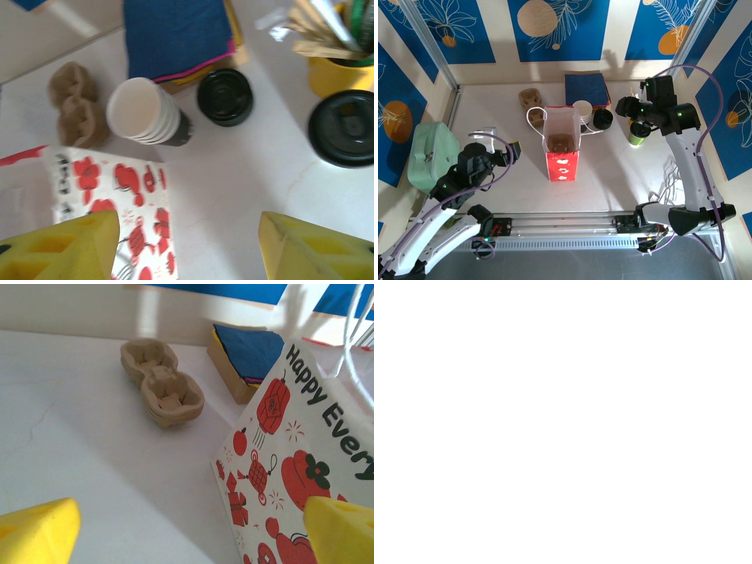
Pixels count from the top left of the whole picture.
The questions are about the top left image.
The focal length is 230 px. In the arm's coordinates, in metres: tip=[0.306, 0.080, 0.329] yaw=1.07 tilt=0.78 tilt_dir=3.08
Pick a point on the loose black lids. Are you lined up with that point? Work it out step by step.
Loose black lids: pixel (225, 98)
Going straight down, the gripper lands at: (262, 199)
Error right in the picture ≈ -0.045 m
Error up in the picture ≈ 0.166 m
Picture right, in the arm's axes = (cos(yaw), sin(yaw)) = (cos(1.07), sin(1.07)) = (0.480, 0.877)
Picture up, in the arm's axes = (-sin(yaw), cos(yaw)) = (-0.877, 0.480)
Move = error right * picture right + error up * picture up = -0.045 * (0.480, 0.877) + 0.166 * (-0.877, 0.480) = (-0.167, 0.040) m
Goal = tip + move = (0.306, 0.080) + (-0.167, 0.040) = (0.139, 0.120) m
Distance to move = sqrt((-0.167)^2 + 0.040^2) = 0.172 m
Lined up (within 0.02 m)? 0.172 >= 0.02, so no
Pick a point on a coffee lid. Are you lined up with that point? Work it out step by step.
Coffee lid: pixel (344, 135)
Going straight down, the gripper lands at: (262, 199)
Error right in the picture ≈ 0.100 m
Error up in the picture ≈ 0.071 m
Picture right, in the arm's axes = (cos(yaw), sin(yaw)) = (cos(1.07), sin(1.07)) = (0.480, 0.877)
Picture up, in the arm's axes = (-sin(yaw), cos(yaw)) = (-0.877, 0.480)
Move = error right * picture right + error up * picture up = 0.100 * (0.480, 0.877) + 0.071 * (-0.877, 0.480) = (-0.014, 0.122) m
Goal = tip + move = (0.306, 0.080) + (-0.014, 0.122) = (0.292, 0.202) m
Distance to move = sqrt((-0.014)^2 + 0.122^2) = 0.123 m
Lined up (within 0.02 m)? 0.123 >= 0.02, so no
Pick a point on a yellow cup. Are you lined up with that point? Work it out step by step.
Yellow cup: pixel (339, 76)
Going straight down, the gripper lands at: (262, 199)
Error right in the picture ≈ 0.110 m
Error up in the picture ≈ 0.154 m
Picture right, in the arm's axes = (cos(yaw), sin(yaw)) = (cos(1.07), sin(1.07)) = (0.480, 0.877)
Picture up, in the arm's axes = (-sin(yaw), cos(yaw)) = (-0.877, 0.480)
Move = error right * picture right + error up * picture up = 0.110 * (0.480, 0.877) + 0.154 * (-0.877, 0.480) = (-0.082, 0.170) m
Goal = tip + move = (0.306, 0.080) + (-0.082, 0.170) = (0.224, 0.250) m
Distance to move = sqrt((-0.082)^2 + 0.170^2) = 0.189 m
Lined up (within 0.02 m)? 0.189 >= 0.02, so no
